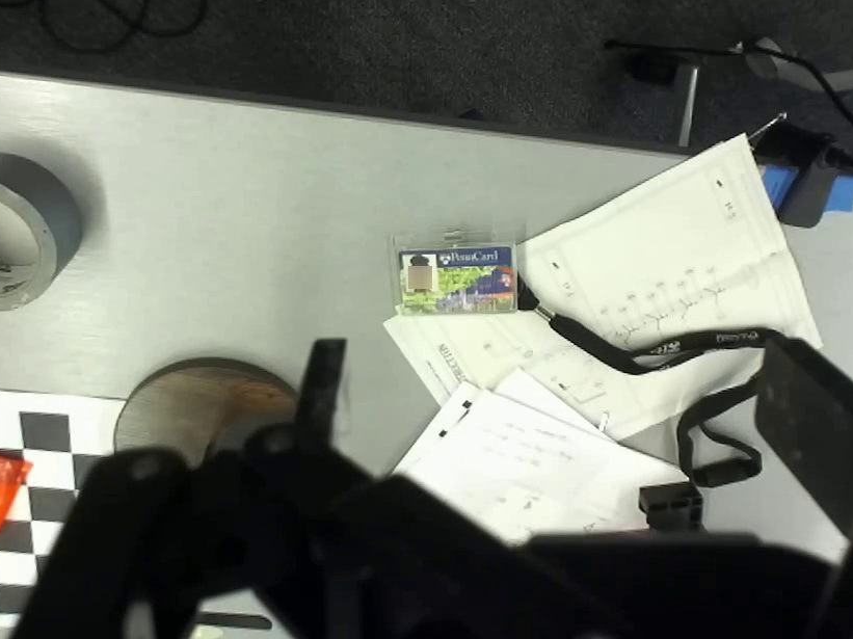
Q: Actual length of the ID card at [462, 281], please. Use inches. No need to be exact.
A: 3 in
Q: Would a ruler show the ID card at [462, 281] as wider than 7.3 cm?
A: No
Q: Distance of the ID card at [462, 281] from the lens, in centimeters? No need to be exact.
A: 58 cm
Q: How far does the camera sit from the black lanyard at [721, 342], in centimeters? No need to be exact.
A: 60 cm
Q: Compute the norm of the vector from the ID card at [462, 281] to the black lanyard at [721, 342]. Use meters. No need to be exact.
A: 0.21 m
